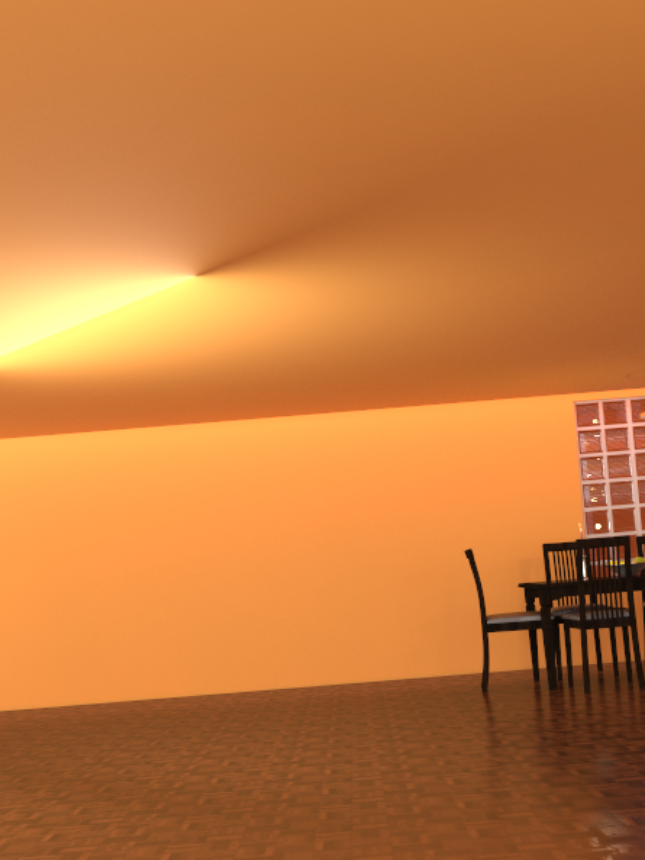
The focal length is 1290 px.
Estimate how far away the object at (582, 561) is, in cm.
720.6
